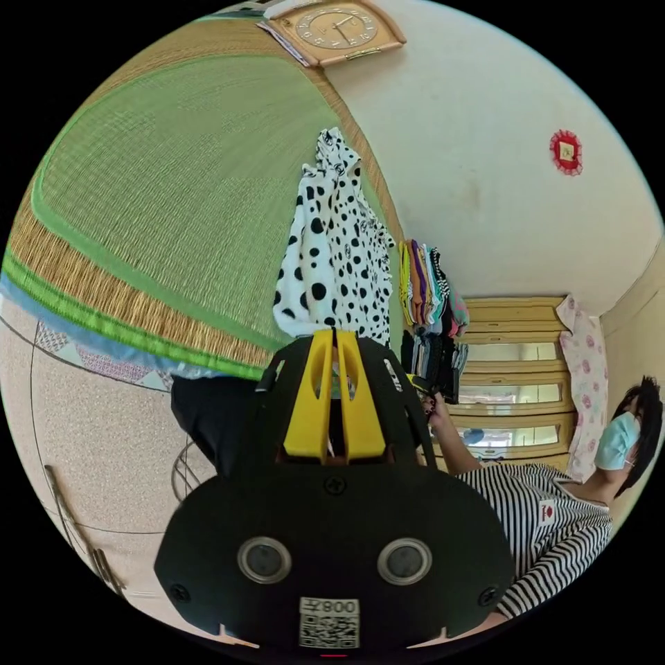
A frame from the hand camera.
depth of pixel (x=465, y=421)
(A) 2678 mm
(B) 1238 mm
Answer: (B)
Between pixel (x=494, y=298) and pixel (x=431, y=278), which is further from where the shot was taken?
(A) pixel (x=494, y=298)
(B) pixel (x=431, y=278)
Answer: (A)
Which lies at the greater depth: pixel (x=413, y=368) or pixel (x=355, y=279)?
(A) pixel (x=413, y=368)
(B) pixel (x=355, y=279)
Answer: (A)
the depth at pixel (x=263, y=240)?
(A) 209 mm
(B) 298 mm
(C) 146 mm
Answer: (A)
Tell me the distance between the camera and pixel (x=420, y=362).
(A) 1131 mm
(B) 1721 mm
Answer: (A)
